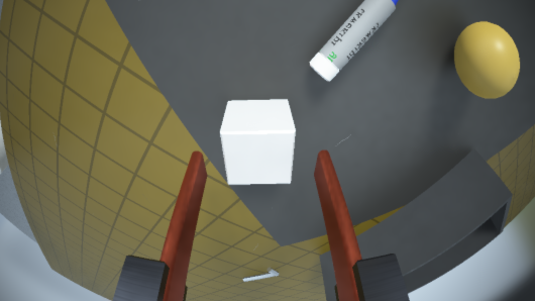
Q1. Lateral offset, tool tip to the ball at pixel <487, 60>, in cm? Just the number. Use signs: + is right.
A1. 14.4

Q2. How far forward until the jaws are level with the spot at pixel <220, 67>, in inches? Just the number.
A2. 1.7

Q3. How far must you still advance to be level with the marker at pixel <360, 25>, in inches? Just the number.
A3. 1.1

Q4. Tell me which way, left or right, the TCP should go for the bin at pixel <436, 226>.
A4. right

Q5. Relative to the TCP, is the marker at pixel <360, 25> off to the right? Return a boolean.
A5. True

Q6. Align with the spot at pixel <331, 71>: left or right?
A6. right

